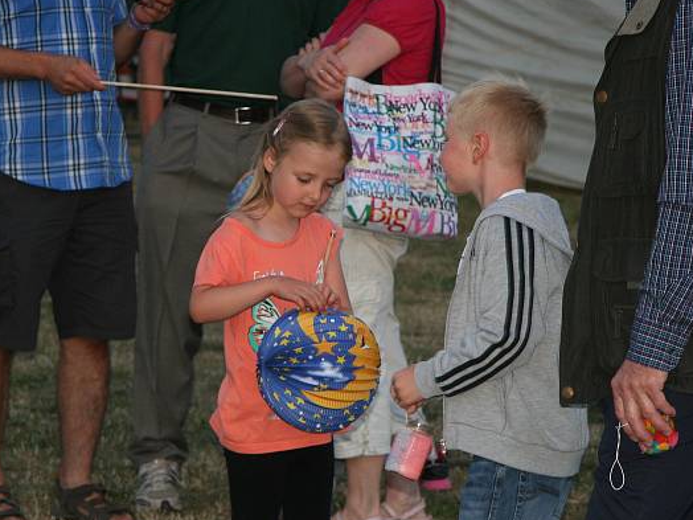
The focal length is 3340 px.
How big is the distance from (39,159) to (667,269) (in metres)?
5.11

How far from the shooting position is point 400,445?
7935 mm

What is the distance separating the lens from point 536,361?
7.54m

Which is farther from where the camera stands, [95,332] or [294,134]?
[95,332]

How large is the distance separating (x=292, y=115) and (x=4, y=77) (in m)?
2.62

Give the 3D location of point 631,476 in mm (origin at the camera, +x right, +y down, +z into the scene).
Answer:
(574, 437, 6722)

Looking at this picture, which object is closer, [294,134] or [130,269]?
[294,134]

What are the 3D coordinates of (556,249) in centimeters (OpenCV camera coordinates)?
(47, -2, 753)

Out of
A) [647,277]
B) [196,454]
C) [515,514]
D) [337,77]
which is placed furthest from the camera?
[196,454]

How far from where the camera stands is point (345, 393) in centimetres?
804

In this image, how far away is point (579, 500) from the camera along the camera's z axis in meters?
12.8

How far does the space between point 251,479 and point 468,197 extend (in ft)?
74.4

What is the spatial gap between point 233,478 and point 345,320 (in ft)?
2.12

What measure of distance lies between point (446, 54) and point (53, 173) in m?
21.7

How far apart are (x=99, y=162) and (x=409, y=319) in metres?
8.92

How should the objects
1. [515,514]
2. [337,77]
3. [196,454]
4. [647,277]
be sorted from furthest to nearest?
[196,454] > [337,77] > [515,514] > [647,277]

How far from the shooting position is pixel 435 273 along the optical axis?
2357 centimetres

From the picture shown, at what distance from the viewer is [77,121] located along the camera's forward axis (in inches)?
445

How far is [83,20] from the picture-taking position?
37.0ft

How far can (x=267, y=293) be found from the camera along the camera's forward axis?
815cm

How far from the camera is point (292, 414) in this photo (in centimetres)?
799

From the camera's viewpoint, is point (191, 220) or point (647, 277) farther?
point (191, 220)

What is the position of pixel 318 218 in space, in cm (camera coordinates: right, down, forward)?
(-8, -11, 881)
